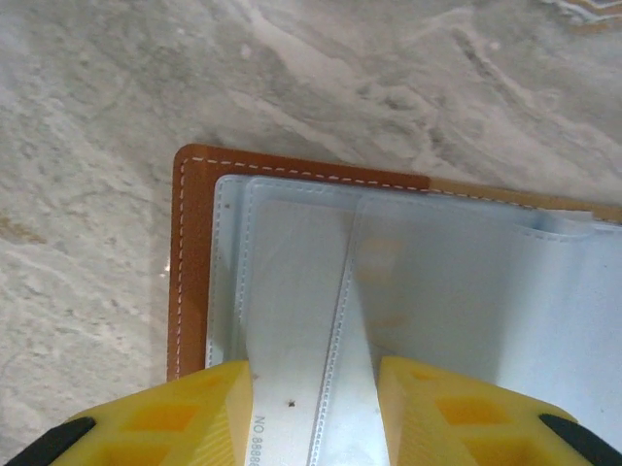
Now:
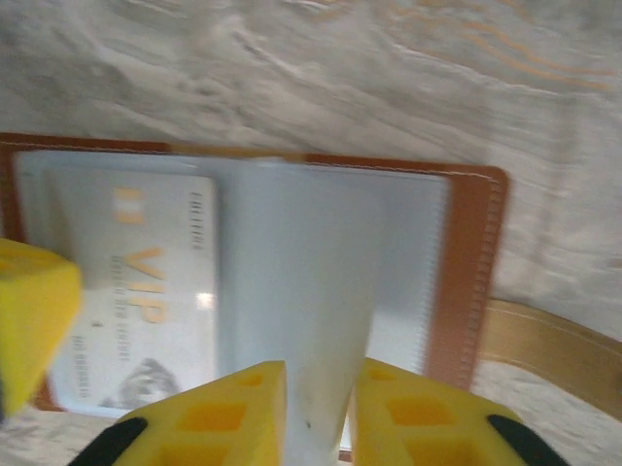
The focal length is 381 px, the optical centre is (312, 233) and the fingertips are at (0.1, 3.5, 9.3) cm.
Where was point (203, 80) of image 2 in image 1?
[397, 88]
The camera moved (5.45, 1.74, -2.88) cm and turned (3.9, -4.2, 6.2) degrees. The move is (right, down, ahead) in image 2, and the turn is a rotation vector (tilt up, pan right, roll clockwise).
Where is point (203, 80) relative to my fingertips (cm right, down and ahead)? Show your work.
Match in image 1: (397, 88)
Lens distortion: small
Without the rotation = (397, 88) rotated by (-3.9, 4.2, -6.2) degrees = (410, 105)
Disparity in x = 410 - 203 = 207 px
Pixels from centre = 410 - 312 = 98 px
Depth = (focal length * move right - pixels from centre * move ahead) / disparity = (381 * 5.45 - 98 * (-2.88)) / 207 = (2076.45 - (-282.24)) / 207 = 2358.69 / 207 = 11.4 cm
Right of the camera = (x - centre x) * depth / focal length = (203 - 312) * 11.4 / 381 = -3.3 cm
Down from the camera = (y - centre y) * depth / focal length = (80 - 233) * 11.4 / 381 = -4.6 cm
Offset = (right, down, depth) - fingertips = (-3.3, -4.6, 11.4) - (0.1, 3.5, 9.3) = (-3.4, -8.1, 2.1) cm
Between the fingers? no
